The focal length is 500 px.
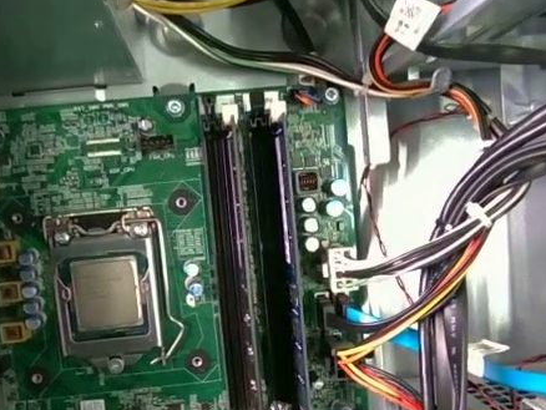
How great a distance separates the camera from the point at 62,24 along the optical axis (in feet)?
0.51

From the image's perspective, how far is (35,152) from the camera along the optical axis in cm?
21.8

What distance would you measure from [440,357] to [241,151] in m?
0.12

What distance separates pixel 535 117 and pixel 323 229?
94mm

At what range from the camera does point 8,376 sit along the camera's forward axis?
8.40 inches

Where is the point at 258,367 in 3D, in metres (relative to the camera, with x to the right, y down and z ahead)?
(-0.007, 0.074, 0.220)

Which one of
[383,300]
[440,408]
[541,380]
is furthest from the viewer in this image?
[383,300]

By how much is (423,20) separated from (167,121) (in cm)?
11.5

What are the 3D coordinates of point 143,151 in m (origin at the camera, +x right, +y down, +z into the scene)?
(-0.058, -0.024, 0.222)

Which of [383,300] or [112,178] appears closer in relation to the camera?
[112,178]

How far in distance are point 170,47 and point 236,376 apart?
0.16 metres

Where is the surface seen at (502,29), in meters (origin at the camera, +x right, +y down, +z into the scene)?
(0.076, -0.058, 0.176)

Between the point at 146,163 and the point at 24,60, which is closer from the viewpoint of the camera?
the point at 24,60

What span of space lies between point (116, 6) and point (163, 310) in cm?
12.8

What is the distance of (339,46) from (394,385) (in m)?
0.16

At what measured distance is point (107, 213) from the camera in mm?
220

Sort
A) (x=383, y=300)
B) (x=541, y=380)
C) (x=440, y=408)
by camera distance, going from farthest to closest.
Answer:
1. (x=383, y=300)
2. (x=541, y=380)
3. (x=440, y=408)

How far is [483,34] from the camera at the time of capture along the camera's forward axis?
0.572 ft

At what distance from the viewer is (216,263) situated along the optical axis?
225mm

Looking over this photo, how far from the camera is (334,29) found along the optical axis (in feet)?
0.81

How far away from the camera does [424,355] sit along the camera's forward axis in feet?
0.64

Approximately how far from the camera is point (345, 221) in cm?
23.5
